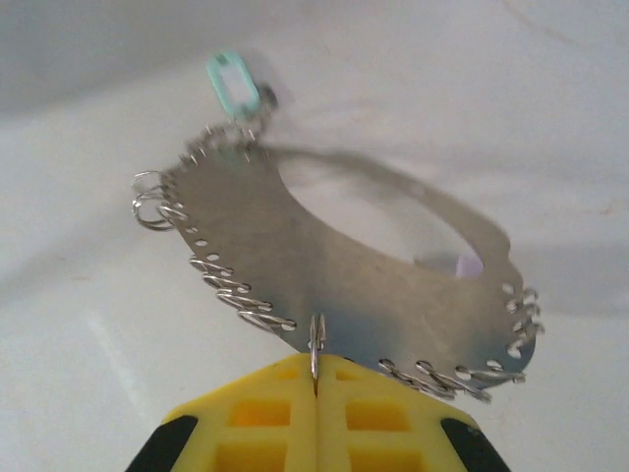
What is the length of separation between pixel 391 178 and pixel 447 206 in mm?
34

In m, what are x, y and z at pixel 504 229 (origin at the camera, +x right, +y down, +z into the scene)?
(0.101, -0.003, 0.202)

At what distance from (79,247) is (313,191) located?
13.0cm

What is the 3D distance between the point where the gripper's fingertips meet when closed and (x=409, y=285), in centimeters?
11.0

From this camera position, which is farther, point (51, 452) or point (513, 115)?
point (513, 115)

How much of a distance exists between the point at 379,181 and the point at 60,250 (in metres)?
0.18

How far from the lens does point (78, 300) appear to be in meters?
0.20

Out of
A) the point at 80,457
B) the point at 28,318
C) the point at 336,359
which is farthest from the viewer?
the point at 28,318

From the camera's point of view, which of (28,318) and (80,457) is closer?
(80,457)

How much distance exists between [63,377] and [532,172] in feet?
0.87

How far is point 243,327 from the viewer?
0.19 meters

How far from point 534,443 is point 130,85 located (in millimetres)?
291

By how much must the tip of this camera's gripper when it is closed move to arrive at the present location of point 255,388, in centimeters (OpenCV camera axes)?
(-1.2, -0.5, -2.1)

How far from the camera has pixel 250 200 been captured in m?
0.20

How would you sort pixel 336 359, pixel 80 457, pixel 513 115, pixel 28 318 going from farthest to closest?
pixel 513 115 → pixel 28 318 → pixel 80 457 → pixel 336 359

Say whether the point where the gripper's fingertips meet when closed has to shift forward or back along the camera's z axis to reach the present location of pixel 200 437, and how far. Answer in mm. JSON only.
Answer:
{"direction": "back", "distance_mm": 35}

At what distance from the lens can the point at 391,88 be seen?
0.760ft

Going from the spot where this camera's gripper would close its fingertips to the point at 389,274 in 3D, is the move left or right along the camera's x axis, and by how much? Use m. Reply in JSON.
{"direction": "right", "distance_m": 0.037}

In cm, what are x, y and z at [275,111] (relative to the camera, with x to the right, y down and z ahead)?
(-2.2, -7.4, 22.9)

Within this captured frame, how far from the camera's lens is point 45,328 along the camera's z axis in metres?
0.19

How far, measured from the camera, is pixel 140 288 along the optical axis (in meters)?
0.20

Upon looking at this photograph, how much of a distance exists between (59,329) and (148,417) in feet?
0.21

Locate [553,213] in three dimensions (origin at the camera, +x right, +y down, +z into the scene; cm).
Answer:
(12.9, -1.2, 20.4)

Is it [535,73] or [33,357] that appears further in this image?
[535,73]

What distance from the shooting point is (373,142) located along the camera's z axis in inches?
8.70

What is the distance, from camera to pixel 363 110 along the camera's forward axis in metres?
0.23

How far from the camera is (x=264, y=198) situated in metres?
0.20
